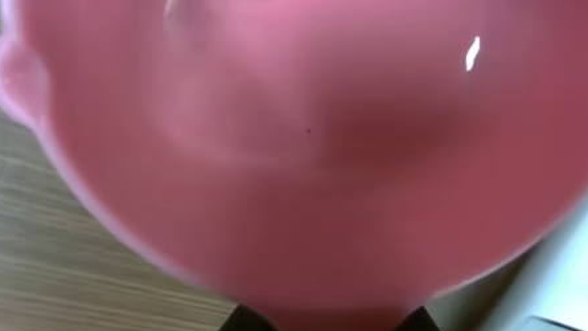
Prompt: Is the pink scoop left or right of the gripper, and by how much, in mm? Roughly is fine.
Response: Right by 4mm.

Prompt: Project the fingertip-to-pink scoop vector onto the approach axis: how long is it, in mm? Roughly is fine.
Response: 61mm.

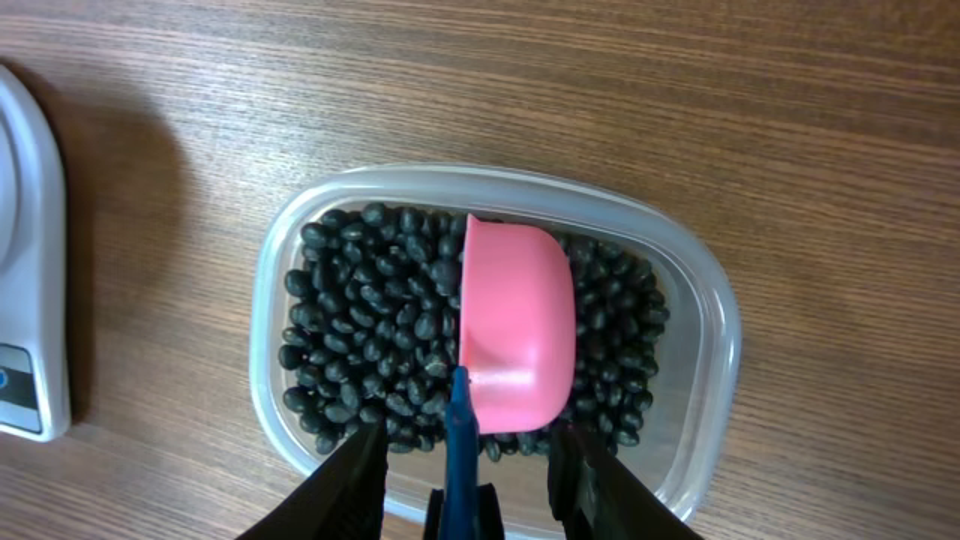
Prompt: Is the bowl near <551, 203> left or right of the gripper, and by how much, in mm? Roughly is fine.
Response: Right by 23mm.

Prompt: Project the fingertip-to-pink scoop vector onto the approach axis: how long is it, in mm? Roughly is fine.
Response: 53mm.

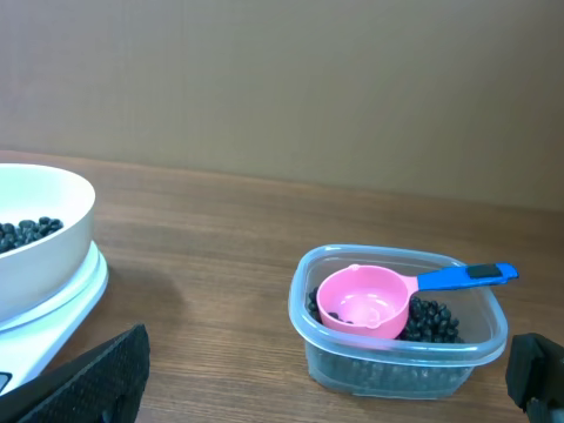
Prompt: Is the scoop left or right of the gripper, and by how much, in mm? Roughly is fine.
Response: Right by 25mm.

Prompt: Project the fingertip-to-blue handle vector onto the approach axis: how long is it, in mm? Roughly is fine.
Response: 182mm.

